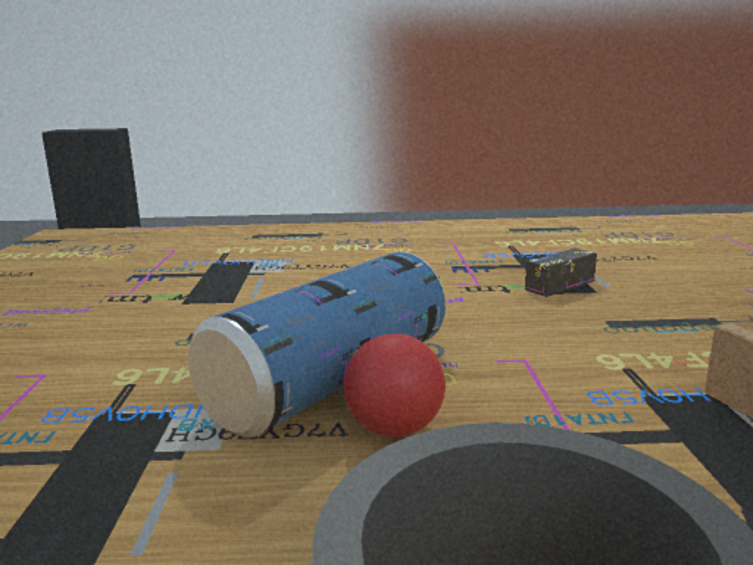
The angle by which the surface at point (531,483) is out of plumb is 0°.
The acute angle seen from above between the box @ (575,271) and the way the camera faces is 53°.
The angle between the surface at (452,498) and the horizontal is 90°.
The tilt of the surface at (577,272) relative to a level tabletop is 90°.
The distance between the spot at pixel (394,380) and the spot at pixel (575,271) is 25 cm.
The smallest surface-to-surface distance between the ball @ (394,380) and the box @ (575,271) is 18 cm.
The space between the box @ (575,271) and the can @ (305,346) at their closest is 11 cm.
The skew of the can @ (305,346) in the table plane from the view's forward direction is 39°.
